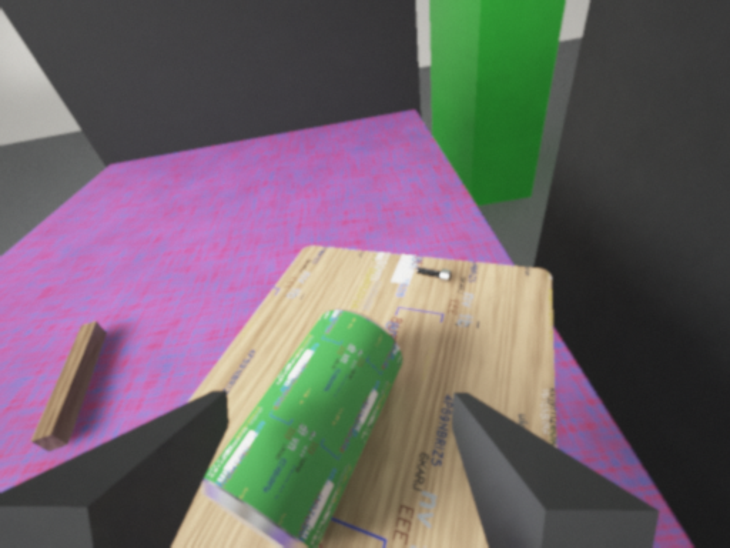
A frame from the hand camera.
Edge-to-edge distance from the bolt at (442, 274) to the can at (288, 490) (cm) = 10.4 centimeters
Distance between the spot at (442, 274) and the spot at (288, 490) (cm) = 21.6 centimeters
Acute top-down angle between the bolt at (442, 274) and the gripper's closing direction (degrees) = 27 degrees
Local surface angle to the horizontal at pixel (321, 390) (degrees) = 19 degrees
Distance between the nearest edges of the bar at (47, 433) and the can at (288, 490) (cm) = 15.0 centimeters
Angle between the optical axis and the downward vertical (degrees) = 50 degrees
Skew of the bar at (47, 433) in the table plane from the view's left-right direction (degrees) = 72 degrees
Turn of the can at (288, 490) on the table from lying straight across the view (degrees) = 64 degrees
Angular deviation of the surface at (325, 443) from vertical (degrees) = 44 degrees
